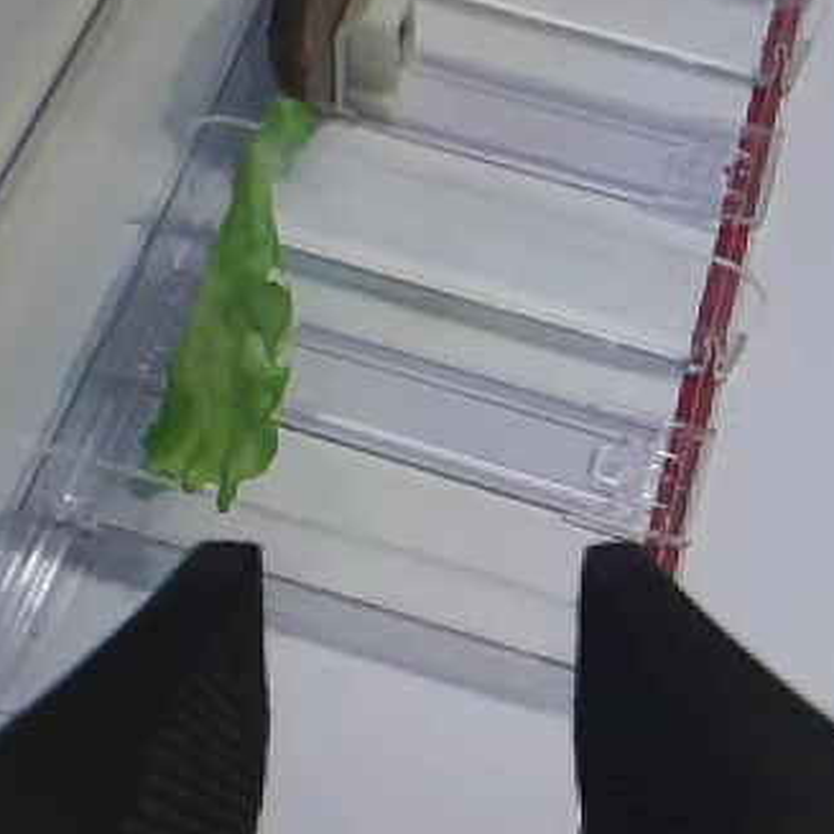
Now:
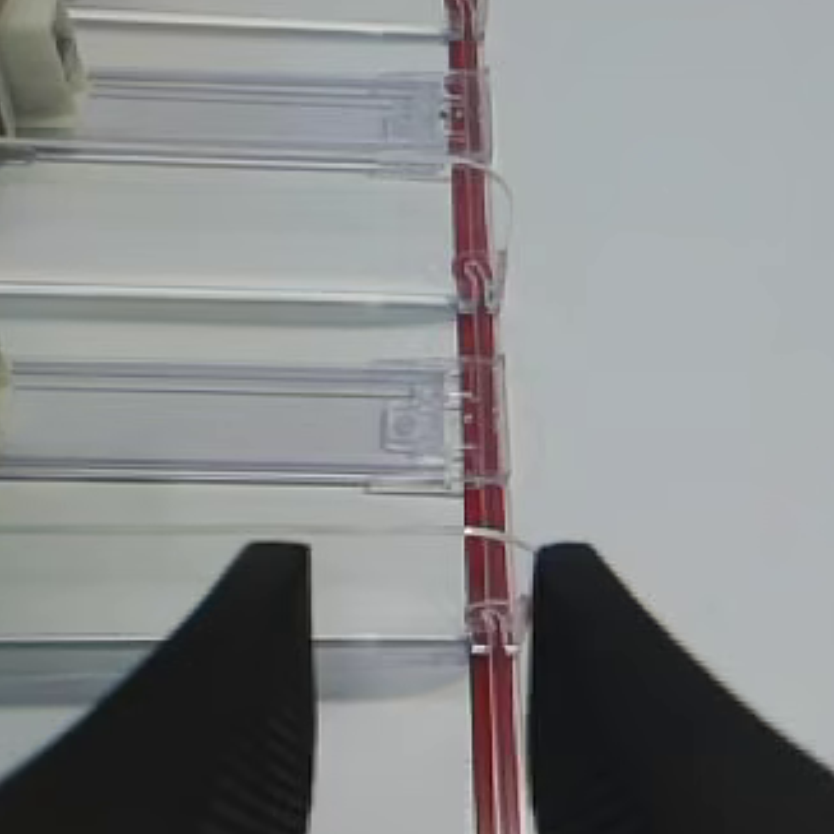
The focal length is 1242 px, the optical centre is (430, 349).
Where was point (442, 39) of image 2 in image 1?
[749, 82]
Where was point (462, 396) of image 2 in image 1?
[668, 456]
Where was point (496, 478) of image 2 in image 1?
[676, 541]
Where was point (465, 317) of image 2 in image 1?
[691, 377]
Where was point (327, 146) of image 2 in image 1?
[612, 173]
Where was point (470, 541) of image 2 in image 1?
hidden
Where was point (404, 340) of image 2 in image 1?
[631, 384]
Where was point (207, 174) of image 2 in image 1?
[499, 176]
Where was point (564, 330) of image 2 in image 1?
[780, 415]
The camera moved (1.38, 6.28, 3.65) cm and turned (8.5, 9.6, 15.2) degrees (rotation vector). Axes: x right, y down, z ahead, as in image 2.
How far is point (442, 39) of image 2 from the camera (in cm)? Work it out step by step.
In image 1: (749, 82)
Lens distortion: small
Without the rotation = (749, 82) rotated by (-8.5, -9.6, -15.2) degrees = (479, 229)
Shift in y = 229 − 39 = 190 px
Pixels from centre = 229 − 349 = -120 px
Depth = (focal length × move down − pixels from centre × move ahead) ÷ shift = (1242 × 6.28 − (-120) × 3.65) ÷ 190 = (7799.76 − (-438)) ÷ 190 = 8237.76 ÷ 190 = 43.4 cm
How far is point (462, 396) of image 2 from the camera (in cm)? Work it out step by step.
In image 1: (668, 456)
Lens distortion: small
Without the rotation = (668, 456) rotated by (-8.5, -9.6, -15.2) degrees = (506, 600)
Shift in y = 600 − 396 = 204 px
Pixels from centre = 600 − 349 = 251 px
Depth = (focal length × move down − pixels from centre × move ahead) ÷ shift = (1242 × 6.28 − 251 × 3.65) ÷ 204 = (7799.76 − 916.15) ÷ 204 = 6883.61 ÷ 204 = 33.7 cm
